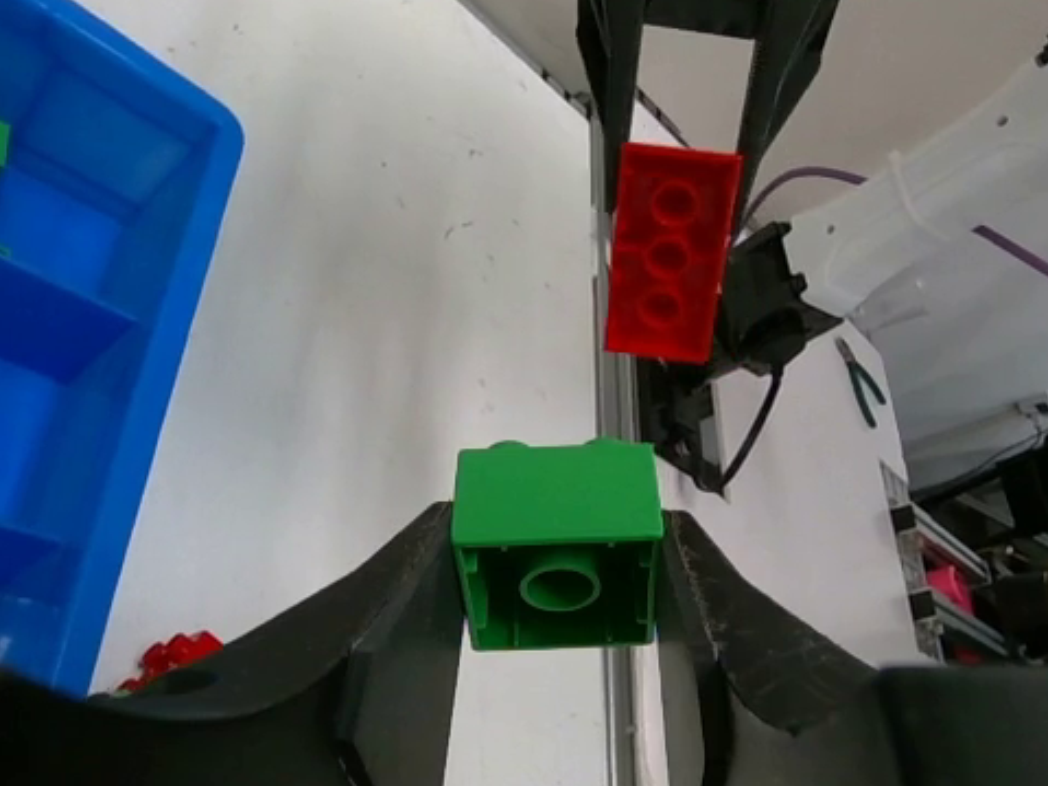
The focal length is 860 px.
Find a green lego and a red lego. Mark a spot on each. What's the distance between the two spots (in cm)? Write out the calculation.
Green lego: at (556, 526), depth ≈ 13.0 cm
Red lego: at (674, 191), depth ≈ 23.4 cm
Gap across the image ≈ 8.4 cm
Depth gap = 23.4 − 13.0 = 10.4 cm
Total distance = √(gap across the image² + depth gap²) = √(8.4² + 10.4²) = 13.4 cm
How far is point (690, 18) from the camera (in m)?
0.279
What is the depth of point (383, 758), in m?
0.090
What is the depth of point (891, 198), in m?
0.540
